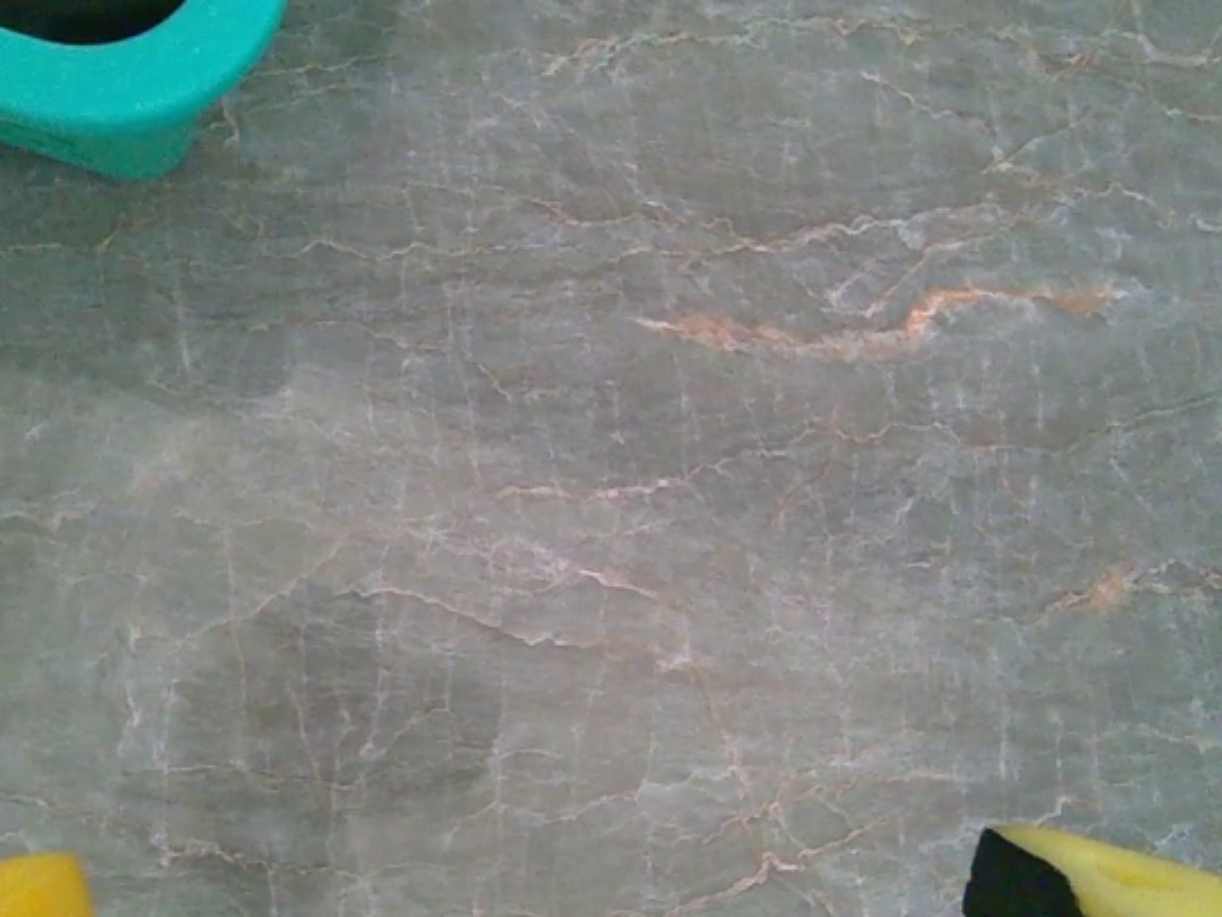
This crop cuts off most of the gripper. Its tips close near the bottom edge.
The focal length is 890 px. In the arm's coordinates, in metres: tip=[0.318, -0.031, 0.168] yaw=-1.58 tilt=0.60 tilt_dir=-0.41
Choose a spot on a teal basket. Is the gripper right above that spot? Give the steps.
Teal basket: at (114, 107)
Going straight down, the gripper lands at: (383, 727)
Gap right in the picture ≈ -0.053 m
Gap up in the picture ≈ 0.110 m
Picture right, in the arm's axes = (cos(yaw), sin(yaw)) = (cos(-1.58), sin(-1.58)) = (-0.009, -1.000)
Picture up, in the arm's axes = (-sin(yaw), cos(yaw)) = (1.000, -0.009)
Move = gap right · picture right + gap up · picture up = -0.053 · (-0.009, -1.000) + 0.110 · (1.000, -0.009) = (0.110, 0.052) m
Goal = tip + move = (0.318, -0.031) + (0.110, 0.052) = (0.428, 0.021) m
Length of the move = √(0.110² + 0.052²) = 0.122 m
Lined up (within 0.02 m)? 0.122 ≥ 0.02, so no
